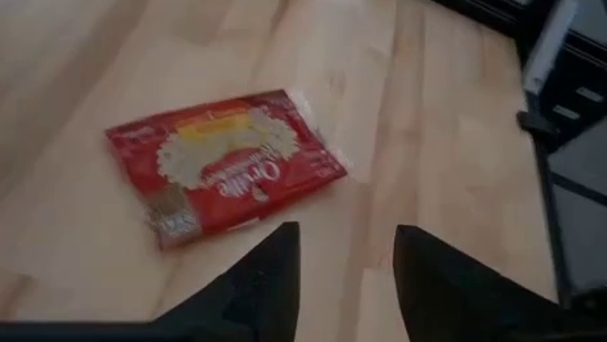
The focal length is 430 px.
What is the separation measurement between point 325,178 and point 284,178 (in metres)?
0.04

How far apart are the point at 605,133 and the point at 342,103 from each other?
2.55m

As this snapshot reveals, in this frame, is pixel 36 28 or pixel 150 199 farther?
pixel 36 28

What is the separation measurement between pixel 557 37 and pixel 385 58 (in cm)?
26.8

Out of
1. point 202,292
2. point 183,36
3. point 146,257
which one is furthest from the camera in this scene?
point 183,36

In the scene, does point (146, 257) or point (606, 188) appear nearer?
point (146, 257)

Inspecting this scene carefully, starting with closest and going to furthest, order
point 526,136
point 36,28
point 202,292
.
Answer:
point 202,292 → point 36,28 → point 526,136

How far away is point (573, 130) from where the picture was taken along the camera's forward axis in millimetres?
712

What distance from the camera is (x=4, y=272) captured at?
255mm

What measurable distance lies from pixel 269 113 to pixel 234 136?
1.76 inches

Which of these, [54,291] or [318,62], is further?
[318,62]

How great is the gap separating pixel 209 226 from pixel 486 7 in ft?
1.81

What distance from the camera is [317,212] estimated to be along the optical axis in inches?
13.83

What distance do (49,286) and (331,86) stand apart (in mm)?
303

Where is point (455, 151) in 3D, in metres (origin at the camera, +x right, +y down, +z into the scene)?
(0.163, -0.021, 0.453)

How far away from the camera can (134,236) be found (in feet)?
0.96

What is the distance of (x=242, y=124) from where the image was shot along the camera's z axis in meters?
0.36

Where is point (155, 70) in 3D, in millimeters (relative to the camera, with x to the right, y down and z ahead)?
(-130, -88, 376)

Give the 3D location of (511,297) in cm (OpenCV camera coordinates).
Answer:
(3.3, 2.0, 6.6)

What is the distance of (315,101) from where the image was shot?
42.2 centimetres

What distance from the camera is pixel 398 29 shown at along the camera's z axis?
54.5 cm

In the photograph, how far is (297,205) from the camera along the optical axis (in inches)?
13.71

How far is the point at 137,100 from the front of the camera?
353mm
